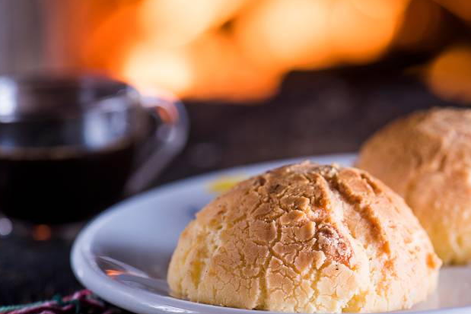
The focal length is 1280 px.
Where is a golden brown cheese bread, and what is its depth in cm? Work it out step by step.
Pixel: (307, 246)
Endpoints: (176, 246), (430, 244)
Apparent size = sqrt((430 - 176)^2 + (246 - 244)^2) = 254 px
True size ≈ 7.0 cm
Distance = focal length * true size / apparent size = 1280 * 7.0 / 254 = 35.3 cm
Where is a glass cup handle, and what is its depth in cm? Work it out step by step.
Pixel: (164, 140)
Endpoints: (136, 192), (176, 101)
Apparent size = sqrt((176 - 136)^2 + (192 - 101)^2) = 99 px
True size ≈ 4.0 cm
Distance = focal length * true size / apparent size = 1280 * 4.0 / 99 = 51.7 cm
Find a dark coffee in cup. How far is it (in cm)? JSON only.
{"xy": [51, 180], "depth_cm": 45.9}
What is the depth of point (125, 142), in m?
0.47
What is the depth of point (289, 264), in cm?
34.6
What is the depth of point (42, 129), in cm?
45.6
